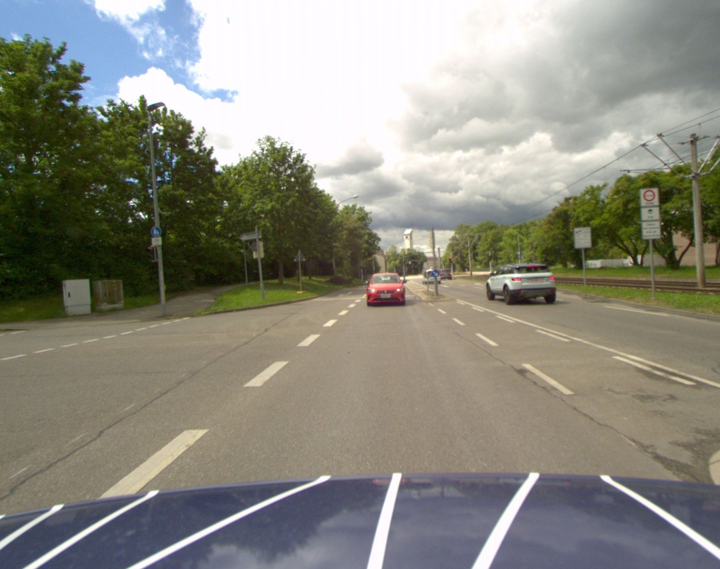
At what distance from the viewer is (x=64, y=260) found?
23317mm

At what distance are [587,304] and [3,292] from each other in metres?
24.1

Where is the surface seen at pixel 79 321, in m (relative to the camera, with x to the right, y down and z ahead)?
(-10.84, 1.40, 17.08)

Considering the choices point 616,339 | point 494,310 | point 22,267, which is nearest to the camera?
point 616,339

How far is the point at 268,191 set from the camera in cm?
2984

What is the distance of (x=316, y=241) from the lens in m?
33.5

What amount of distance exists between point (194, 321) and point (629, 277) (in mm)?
30168

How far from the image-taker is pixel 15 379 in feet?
25.6

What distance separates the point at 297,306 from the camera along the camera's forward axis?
68.5 ft

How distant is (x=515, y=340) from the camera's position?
29.1 ft

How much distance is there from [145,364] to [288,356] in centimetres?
275

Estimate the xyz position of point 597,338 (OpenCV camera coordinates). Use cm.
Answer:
(518, 117, 838)

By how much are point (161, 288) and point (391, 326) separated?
68.6ft

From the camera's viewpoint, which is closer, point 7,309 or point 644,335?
point 644,335

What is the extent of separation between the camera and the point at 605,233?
117 feet

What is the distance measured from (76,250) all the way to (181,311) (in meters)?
14.8

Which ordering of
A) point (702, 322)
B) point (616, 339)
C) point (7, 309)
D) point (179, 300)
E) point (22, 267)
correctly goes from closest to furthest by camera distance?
point (616, 339) → point (702, 322) → point (7, 309) → point (22, 267) → point (179, 300)

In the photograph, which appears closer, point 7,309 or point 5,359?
point 5,359

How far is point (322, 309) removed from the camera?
18655 mm

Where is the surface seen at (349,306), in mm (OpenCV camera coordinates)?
(-409, 1011, 19287)

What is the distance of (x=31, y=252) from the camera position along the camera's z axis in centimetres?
2028

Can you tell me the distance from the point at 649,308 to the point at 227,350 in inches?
482
